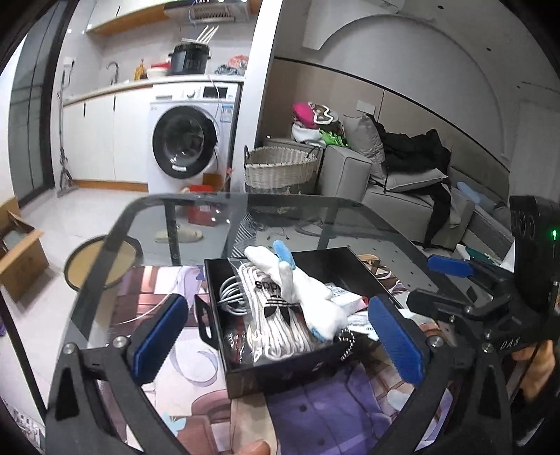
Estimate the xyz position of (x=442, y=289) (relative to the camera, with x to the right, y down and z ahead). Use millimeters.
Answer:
(337, 117, 338)

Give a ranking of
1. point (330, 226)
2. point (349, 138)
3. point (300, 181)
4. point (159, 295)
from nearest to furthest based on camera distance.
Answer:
1. point (159, 295)
2. point (330, 226)
3. point (300, 181)
4. point (349, 138)

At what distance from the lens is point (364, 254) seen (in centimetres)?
39.8

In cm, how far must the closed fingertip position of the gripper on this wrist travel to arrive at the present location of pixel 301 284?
5.4

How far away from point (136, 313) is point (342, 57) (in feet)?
7.078

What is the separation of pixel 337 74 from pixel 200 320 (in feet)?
6.686

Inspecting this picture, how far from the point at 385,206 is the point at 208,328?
133.3 cm

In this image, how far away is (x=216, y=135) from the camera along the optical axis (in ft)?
3.942

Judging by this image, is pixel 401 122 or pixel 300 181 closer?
pixel 300 181

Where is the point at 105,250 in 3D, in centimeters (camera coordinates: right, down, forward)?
(-29.5, 3.0, 27.7)

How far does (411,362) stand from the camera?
0.058 metres

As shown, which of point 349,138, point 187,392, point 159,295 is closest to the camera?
point 187,392

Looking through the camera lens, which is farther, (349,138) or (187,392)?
(349,138)

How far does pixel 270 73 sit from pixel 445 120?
6.301ft

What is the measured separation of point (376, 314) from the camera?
9.8 cm

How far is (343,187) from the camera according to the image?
1215 mm

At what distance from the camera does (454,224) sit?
1.316 meters

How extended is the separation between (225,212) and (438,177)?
1.450 meters

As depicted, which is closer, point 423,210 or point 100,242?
point 100,242

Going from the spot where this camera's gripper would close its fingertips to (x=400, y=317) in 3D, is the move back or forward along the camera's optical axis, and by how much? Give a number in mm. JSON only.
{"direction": "back", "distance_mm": 51}

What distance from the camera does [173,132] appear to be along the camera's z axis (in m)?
1.184

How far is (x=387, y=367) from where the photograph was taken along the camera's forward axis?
19.2 centimetres

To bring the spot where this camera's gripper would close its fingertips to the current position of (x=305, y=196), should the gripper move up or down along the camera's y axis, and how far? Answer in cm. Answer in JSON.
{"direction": "up", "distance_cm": 14.5}

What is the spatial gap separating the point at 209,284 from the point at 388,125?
2.139 metres

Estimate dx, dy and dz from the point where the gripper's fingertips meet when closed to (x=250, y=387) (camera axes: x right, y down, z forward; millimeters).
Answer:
(-23, 91, 11)

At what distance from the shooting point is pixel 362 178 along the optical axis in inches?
46.15

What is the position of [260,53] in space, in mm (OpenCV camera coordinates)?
(-112, -1099, 975)
